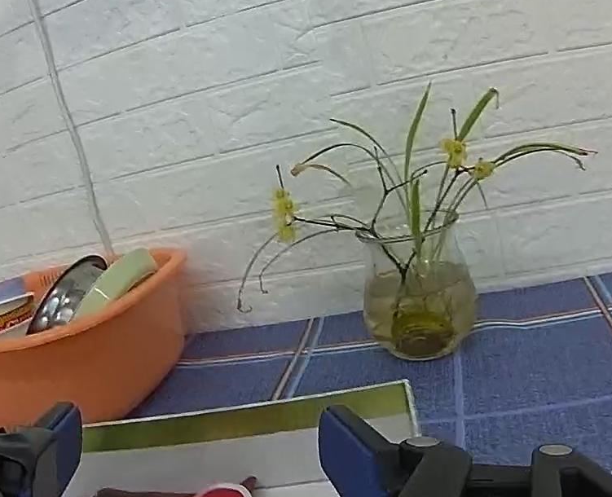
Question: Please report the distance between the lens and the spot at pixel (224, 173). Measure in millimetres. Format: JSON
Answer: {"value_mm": 685}

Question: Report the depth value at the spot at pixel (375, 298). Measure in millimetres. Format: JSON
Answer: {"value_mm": 571}

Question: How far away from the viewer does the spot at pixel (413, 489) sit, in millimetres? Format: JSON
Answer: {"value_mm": 80}

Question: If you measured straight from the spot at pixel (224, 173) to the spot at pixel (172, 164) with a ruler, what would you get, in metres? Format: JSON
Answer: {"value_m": 0.065}

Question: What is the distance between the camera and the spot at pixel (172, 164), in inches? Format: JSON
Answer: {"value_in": 27.3}

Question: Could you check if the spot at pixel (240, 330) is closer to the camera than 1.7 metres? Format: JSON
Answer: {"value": true}

